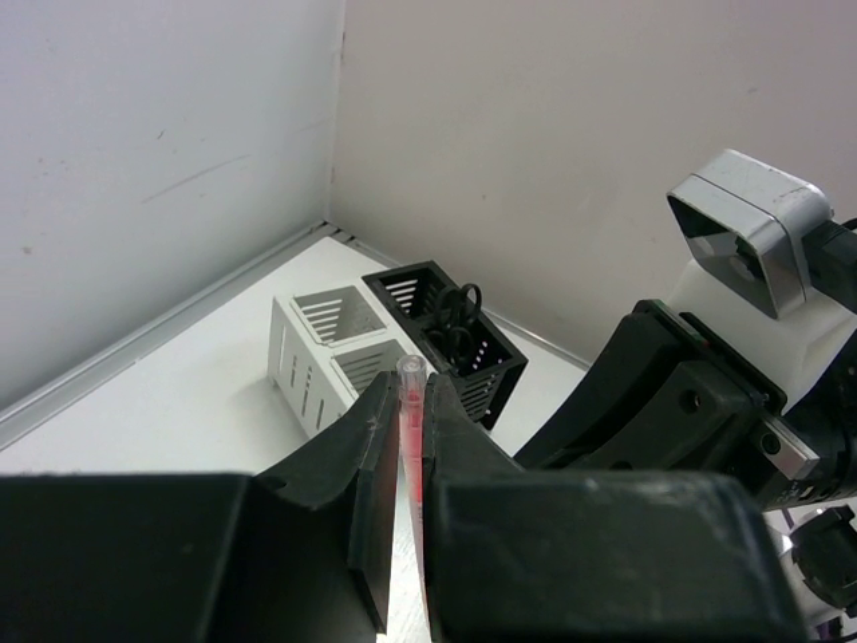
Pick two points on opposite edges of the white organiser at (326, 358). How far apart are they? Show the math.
True size ≈ 15.6 cm
Edge pixels: (273, 383), (379, 301)
Size in pixels = √((379 − 273)² + (383 − 301)²) = 134 px
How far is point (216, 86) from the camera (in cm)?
60.2
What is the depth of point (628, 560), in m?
0.031
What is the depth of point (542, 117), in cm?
69.6
